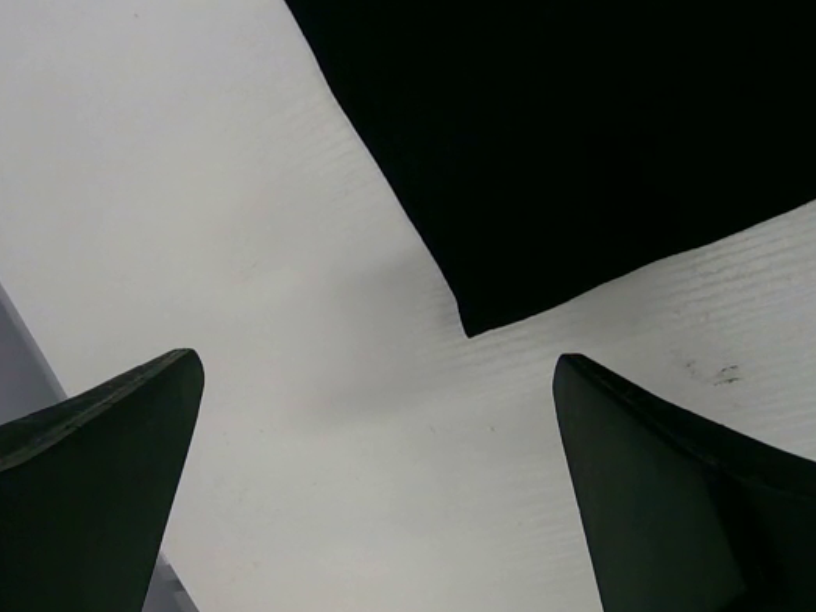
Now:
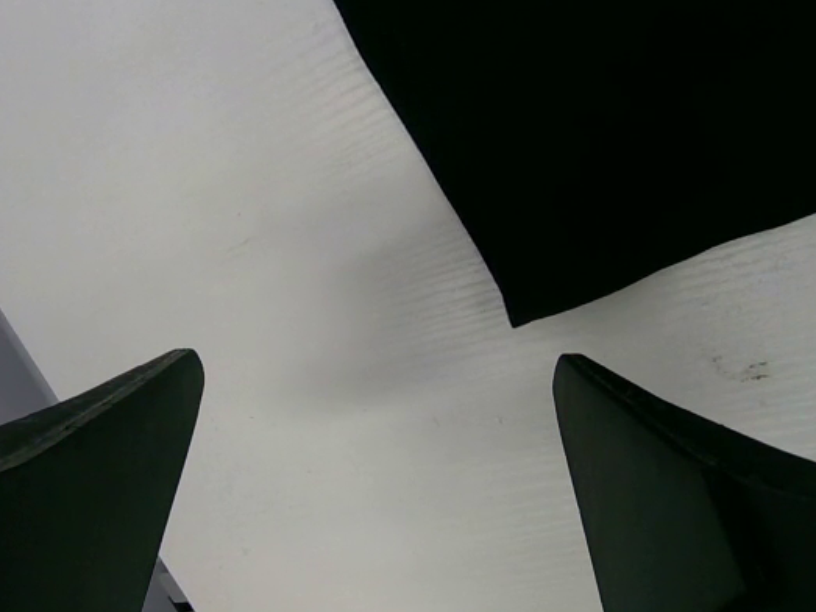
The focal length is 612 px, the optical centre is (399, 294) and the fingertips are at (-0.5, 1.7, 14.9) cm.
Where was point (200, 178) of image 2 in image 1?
[207, 207]
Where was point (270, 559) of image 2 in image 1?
[280, 572]
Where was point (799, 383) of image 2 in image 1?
[770, 385]
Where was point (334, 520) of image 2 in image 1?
[341, 531]
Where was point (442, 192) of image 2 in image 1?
[409, 221]
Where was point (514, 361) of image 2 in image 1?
[503, 371]
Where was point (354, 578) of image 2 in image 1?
[362, 589]
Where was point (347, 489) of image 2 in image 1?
[352, 499]
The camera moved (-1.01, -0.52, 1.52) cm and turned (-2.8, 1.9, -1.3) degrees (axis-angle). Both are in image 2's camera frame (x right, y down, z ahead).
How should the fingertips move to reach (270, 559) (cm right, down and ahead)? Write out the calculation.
Match in image 1: (280, 572)
Lens distortion: small
Without the rotation = (280, 572) rotated by (2.8, -1.9, 1.3) degrees = (256, 536)
Disparity in y = 536 − 559 = -23 px
Pixels from centre = 536 − 294 = 242 px
Depth = (focal length × move down − pixels from centre × move ahead) ÷ disparity = (612 × (-0.52) − 242 × 1.52) ÷ (-23) = (-318.24 − 367.84) ÷ (-23) = -686.08 ÷ (-23) = 29.8 cm
Right of the camera = (x − centre x) × depth ÷ focal length = (270 − 399) × 29.8 ÷ 612 = -6.3 cm
Down from the camera = (y − centre y) × depth ÷ focal length = (559 − 294) × 29.8 ÷ 612 = 12.9 cm
From the fingertips = (right, down, depth) − fingertips = (-6.3, 12.9, 29.8) − (-0.5, 1.7, 14.9) = (-5.8, 11.2, 14.9) cm
Between the fingers? no
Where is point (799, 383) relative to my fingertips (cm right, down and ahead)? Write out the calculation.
Match in image 1: (770, 385)
Lens distortion: small
Without the rotation = (770, 385) rotated by (2.8, -1.9, 1.3) degrees = (739, 361)
Disparity in x = 739 − 799 = -60 px
Pixels from centre = 739 − 399 = 340 px
Depth = (focal length × move right − pixels from centre × move ahead) ÷ disparity = (612 × (-1.01) − 340 × 1.52) ÷ (-60) = (-618.12 − 516.8) ÷ (-60) = -1134.92 ÷ (-60) = 18.9 cm
Right of the camera ≈ 12.5 cm
Down from the camera ≈ 2.8 cm
From the fingertips = (right, down, depth) − fingertips = (12.5, 2.8, 18.9) − (-0.5, 1.7, 14.9) = (13.0, 1.1, 4.0) cm
Between the fingers? no
